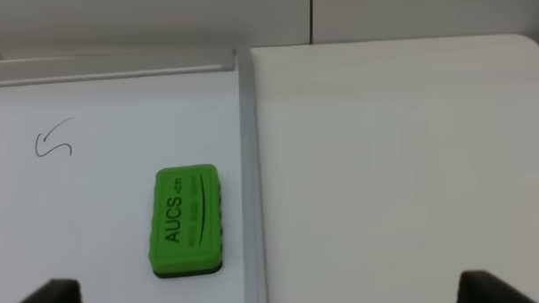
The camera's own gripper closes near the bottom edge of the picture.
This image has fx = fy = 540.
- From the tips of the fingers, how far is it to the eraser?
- Approximately 0.340 m.
